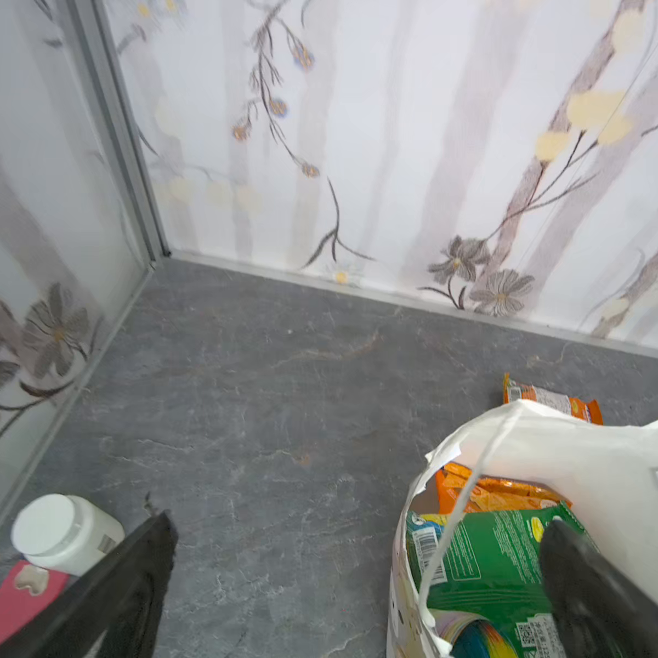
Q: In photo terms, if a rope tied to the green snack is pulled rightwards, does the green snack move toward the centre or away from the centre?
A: away from the centre
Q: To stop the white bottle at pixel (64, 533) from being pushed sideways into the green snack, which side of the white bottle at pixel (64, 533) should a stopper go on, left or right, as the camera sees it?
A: right
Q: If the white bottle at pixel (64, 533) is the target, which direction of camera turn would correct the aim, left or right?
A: left
